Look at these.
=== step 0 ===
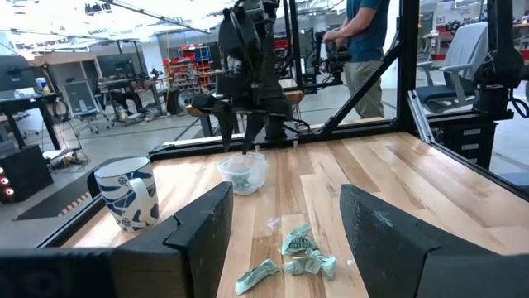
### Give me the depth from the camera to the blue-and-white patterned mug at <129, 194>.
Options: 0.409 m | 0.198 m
0.409 m

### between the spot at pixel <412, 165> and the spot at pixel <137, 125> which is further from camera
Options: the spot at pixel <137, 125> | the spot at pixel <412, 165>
the spot at pixel <137, 125>

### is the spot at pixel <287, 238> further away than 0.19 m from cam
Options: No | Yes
Yes

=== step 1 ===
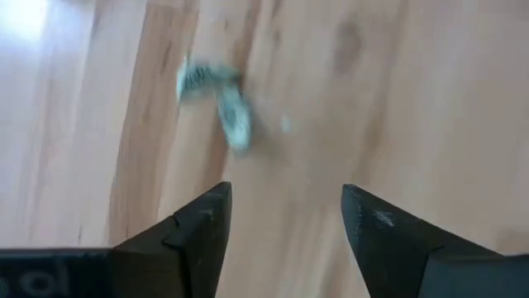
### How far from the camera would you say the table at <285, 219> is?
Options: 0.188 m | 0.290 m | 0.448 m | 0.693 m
0.188 m

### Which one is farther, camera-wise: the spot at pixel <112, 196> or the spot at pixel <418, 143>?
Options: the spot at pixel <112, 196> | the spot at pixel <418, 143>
the spot at pixel <112, 196>

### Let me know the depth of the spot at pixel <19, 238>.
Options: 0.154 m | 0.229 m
0.229 m

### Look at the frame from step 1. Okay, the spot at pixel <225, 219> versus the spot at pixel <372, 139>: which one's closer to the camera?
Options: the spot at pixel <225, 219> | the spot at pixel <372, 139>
the spot at pixel <225, 219>

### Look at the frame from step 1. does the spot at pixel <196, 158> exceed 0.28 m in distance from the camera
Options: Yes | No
No

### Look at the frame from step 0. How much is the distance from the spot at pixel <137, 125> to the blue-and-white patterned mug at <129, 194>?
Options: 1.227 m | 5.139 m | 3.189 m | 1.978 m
5.139 m

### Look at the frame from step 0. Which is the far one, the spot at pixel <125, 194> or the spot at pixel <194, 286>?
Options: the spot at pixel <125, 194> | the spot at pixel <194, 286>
the spot at pixel <125, 194>

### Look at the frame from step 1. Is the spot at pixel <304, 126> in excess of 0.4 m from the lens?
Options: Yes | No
No

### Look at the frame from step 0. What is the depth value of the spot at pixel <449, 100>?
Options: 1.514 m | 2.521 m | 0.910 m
2.521 m

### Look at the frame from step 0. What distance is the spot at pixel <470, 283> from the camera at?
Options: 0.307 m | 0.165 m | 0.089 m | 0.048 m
0.048 m

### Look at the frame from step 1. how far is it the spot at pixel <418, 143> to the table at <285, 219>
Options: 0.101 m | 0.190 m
0.101 m

